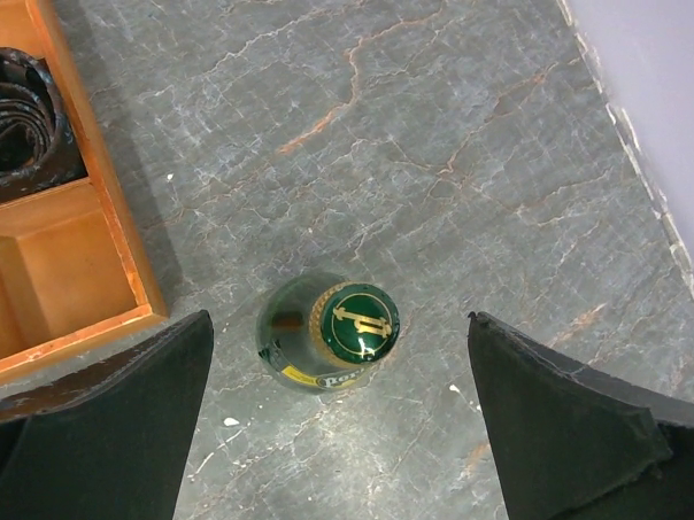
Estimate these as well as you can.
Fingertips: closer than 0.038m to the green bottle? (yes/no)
Yes
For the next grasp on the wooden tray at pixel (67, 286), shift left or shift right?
Left
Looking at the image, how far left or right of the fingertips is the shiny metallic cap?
0.004m to the right
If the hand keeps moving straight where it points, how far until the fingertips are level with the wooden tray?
About 0.099m
